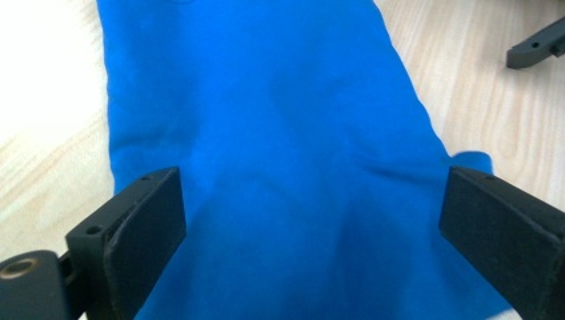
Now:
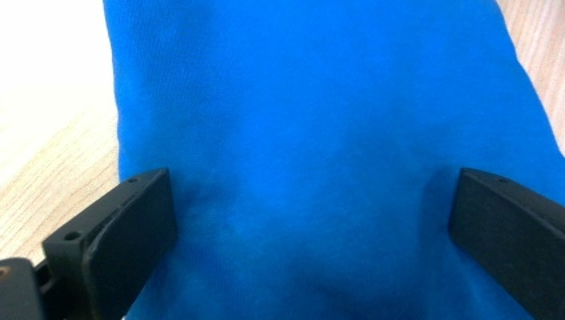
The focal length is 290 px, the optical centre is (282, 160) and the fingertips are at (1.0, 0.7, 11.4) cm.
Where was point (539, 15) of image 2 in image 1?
[415, 16]
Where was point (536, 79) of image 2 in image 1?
[410, 62]
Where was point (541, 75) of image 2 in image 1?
[414, 59]
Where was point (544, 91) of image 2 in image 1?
[415, 71]
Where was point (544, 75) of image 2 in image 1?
[416, 59]
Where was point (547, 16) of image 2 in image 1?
[421, 17]
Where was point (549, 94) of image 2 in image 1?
[419, 72]
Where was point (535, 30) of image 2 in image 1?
[411, 28]
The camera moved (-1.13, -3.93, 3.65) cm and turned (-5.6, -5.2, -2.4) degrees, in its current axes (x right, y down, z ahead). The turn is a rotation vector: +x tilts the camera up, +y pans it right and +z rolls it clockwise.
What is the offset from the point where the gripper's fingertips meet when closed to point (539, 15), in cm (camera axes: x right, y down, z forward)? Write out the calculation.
Match in image 1: (415, 16)
Lens distortion: small
Corrected for the turn = (415, 16) rotated by (5.6, 5.2, 2.4) degrees = (465, -23)
Parallax in x = 465 - 539 = -74 px
Pixels from centre = 465 - 282 = 183 px
Depth = (focal length * move right - pixels from centre * move ahead) / parallax = (290 * (-1.13) - 183 * 3.65) / (-74) = (-327.7 - 667.95) / (-74) = -995.65 / (-74) = 13.5 cm
Right of the camera = (x - centre x) * depth / focal length = (539 - 282) * 13.5 / 290 = 12.0 cm
Down from the camera = (y - centre y) * depth / focal length = (15 - 160) * 13.5 / 290 = -6.8 cm
Offset = (right, down, depth) - fingertips = (12.0, -6.8, 13.5) - (1.0, 0.7, 11.4) = (11.0, -7.5, 2.1) cm
Between the fingers? no
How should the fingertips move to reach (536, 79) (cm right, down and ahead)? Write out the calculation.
Match in image 1: (410, 62)
Lens distortion: small
Corrected for the turn = (410, 62) rotated by (5.6, 5.2, 2.4) degrees = (454, 30)
Parallax in x = 454 - 536 = -82 px
Pixels from centre = 454 - 282 = 172 px
Depth = (focal length * move right - pixels from centre * move ahead) / parallax = (290 * (-1.13) - 172 * 3.65) / (-82) = (-327.7 - 627.8) / (-82) = -955.5 / (-82) = 11.7 cm
Right of the camera = (x - centre x) * depth / focal length = (536 - 282) * 11.7 / 290 = 10.2 cm
Down from the camera = (y - centre y) * depth / focal length = (79 - 160) * 11.7 / 290 = -3.3 cm
Offset = (right, down, depth) - fingertips = (10.2, -3.3, 11.7) - (1.0, 0.7, 11.4) = (9.2, -4.0, 0.3) cm
Between the fingers? no
